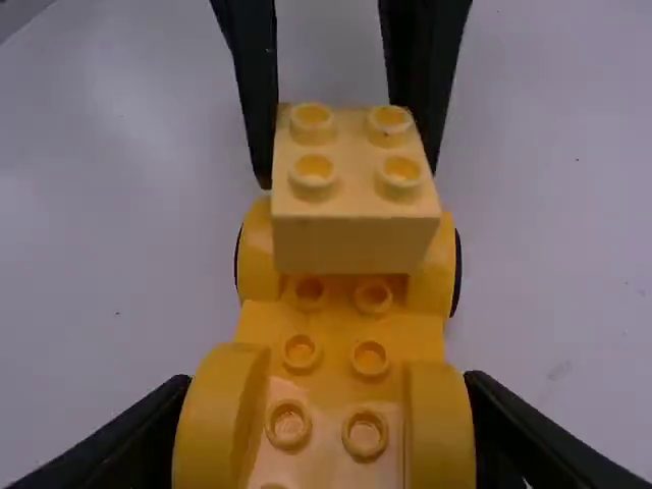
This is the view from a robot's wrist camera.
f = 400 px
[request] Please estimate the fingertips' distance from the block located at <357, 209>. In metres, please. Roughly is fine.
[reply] About 0.05 m.
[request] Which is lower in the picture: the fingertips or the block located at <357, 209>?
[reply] The fingertips.
